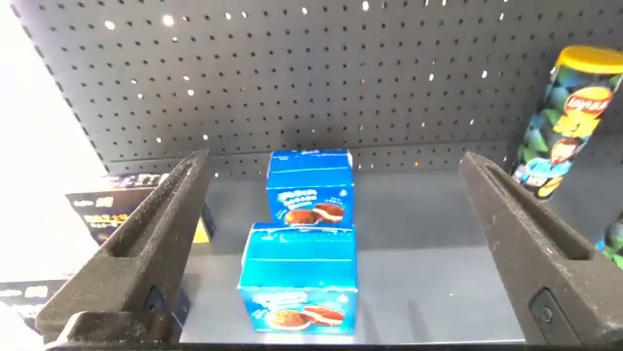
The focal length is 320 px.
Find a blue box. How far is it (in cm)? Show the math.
Location: (297, 286)
Endpoints: (241, 276), (356, 280)
Size in the image = sqrt((356 - 241)^2 + (280 - 276)^2) = 115 px
Real size ≈ 11.0 cm
Distance from the camera = focal length * real size / size in the image = 320 * 11.0 / 115 = 30.6 cm
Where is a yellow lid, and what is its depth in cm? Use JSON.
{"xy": [587, 58], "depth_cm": 38.5}
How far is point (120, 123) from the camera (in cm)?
49.4
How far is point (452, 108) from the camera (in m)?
0.488
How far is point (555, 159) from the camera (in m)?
0.455
